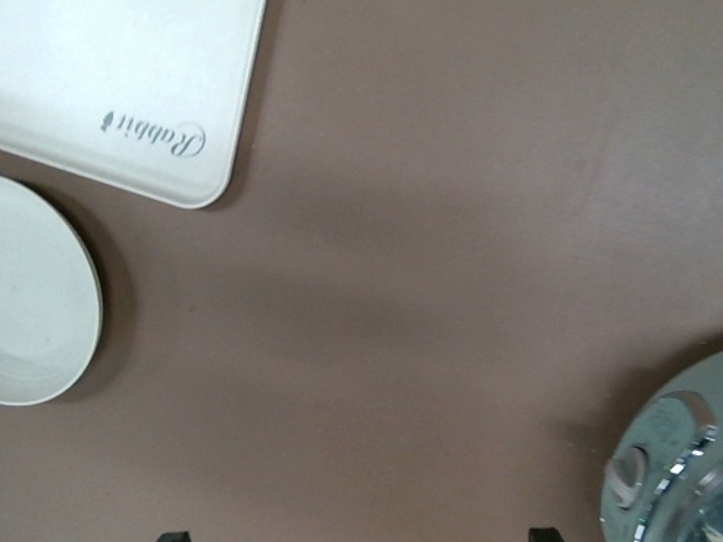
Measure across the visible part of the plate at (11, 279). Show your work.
Actual size ~ 19.1 cm
Opposite edges: (13, 182), (13, 404)
Size in the image = 404 - 182 = 222 px
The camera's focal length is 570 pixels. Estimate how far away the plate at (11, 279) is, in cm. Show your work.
Distance = focal length * actual size / size in the image = 570 * 19.1 / 222 = 49.0 cm
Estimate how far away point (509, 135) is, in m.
0.395
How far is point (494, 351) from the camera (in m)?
0.436
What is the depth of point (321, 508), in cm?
49.8
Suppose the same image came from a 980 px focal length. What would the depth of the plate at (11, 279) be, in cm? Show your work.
Distance = focal length * actual size / size in the image = 980 * 19.1 / 222 = 84.3 cm
